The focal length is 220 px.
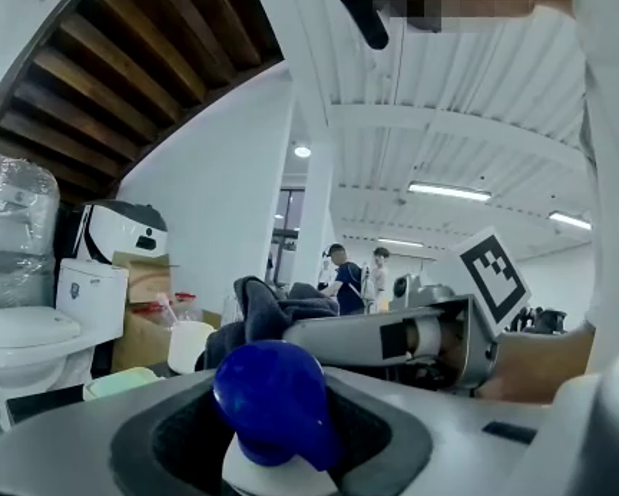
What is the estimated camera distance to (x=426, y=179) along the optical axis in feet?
10.536

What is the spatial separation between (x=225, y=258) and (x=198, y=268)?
0.219 m

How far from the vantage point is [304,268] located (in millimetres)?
2098

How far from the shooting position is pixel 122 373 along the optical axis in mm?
227

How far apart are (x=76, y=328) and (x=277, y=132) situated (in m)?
1.626

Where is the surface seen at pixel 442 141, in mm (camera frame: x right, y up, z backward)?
(1588, 1251, -2331)

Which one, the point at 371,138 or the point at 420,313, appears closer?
the point at 420,313

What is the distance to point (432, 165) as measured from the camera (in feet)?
9.280

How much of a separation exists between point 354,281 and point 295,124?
2187 millimetres

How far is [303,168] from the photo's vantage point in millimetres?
3985

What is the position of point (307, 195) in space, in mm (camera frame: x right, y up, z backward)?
(-15, 545, -2247)

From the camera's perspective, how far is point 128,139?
53.93 inches

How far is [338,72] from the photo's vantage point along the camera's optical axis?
1667mm

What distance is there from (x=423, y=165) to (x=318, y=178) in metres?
1.666

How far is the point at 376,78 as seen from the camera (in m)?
1.678

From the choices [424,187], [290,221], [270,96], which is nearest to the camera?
[270,96]

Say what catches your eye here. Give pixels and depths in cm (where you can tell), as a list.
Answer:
- soap dispenser [271,403]: 6.3 cm
- toilet [23,327]

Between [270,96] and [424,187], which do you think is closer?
[270,96]
